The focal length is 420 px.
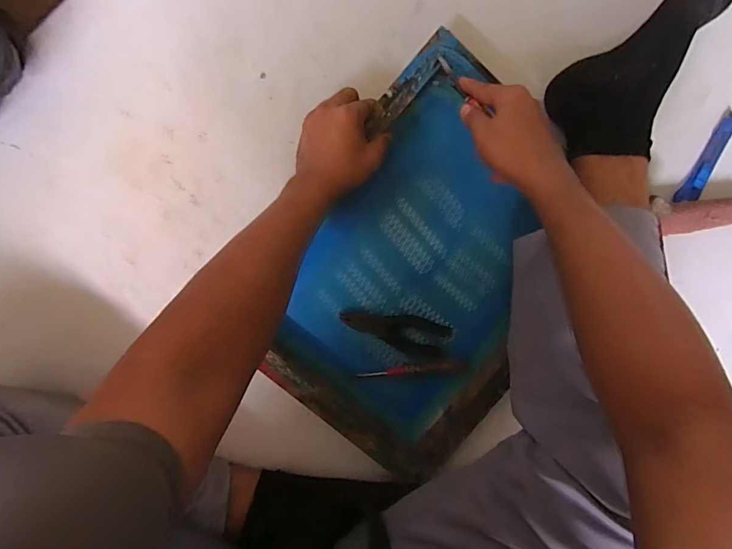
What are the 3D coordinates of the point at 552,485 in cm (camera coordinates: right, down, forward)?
(18.5, 20.8, 40.2)

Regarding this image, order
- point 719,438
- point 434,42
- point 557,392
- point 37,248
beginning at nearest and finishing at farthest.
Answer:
1. point 719,438
2. point 557,392
3. point 434,42
4. point 37,248

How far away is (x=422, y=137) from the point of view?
525 millimetres

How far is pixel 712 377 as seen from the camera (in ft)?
0.874

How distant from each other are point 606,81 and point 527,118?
0.564 ft

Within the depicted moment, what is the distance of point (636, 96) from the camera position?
0.469 metres

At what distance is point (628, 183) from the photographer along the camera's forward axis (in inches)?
17.58

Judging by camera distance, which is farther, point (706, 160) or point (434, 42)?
point (706, 160)

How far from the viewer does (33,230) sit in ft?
1.729

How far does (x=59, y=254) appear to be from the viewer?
534 mm

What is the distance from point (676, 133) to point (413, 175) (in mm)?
371

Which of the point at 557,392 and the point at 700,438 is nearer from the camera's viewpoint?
the point at 700,438

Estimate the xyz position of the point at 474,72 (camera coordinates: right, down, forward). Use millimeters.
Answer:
(129, -238, 486)

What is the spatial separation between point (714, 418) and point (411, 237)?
367 millimetres

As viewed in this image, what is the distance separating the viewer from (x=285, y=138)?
0.537m

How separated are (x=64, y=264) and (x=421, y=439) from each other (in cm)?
50.0

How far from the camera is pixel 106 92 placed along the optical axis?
1.678ft

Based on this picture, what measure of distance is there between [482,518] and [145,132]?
22.78 inches

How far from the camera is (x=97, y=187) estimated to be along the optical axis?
0.522 m

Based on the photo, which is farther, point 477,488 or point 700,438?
point 477,488

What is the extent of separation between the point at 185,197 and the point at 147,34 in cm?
18.9

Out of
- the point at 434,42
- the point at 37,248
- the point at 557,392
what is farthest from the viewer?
the point at 37,248

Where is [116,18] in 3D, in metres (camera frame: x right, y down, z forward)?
(-0.285, -0.296, 0.504)
